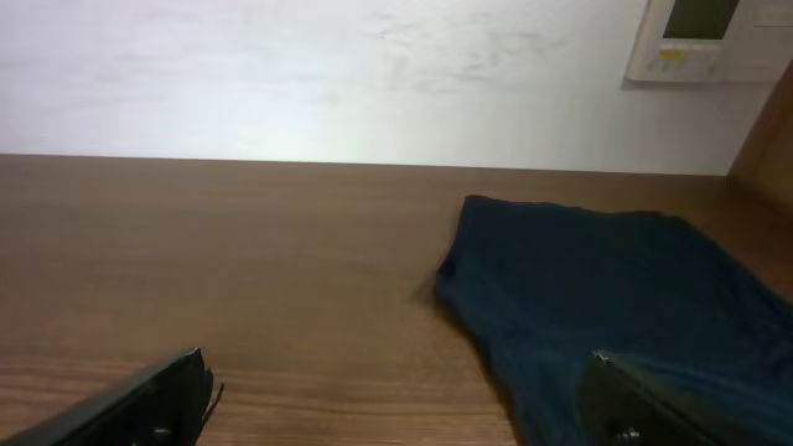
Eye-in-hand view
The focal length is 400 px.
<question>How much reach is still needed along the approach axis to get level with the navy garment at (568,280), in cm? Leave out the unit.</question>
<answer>26.2</answer>
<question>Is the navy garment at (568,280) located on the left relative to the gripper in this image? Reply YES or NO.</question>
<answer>NO</answer>
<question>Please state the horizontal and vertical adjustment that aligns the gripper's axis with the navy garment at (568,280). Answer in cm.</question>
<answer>right: 16.9; down: 14.4</answer>
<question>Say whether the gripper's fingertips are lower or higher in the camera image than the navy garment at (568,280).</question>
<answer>lower</answer>
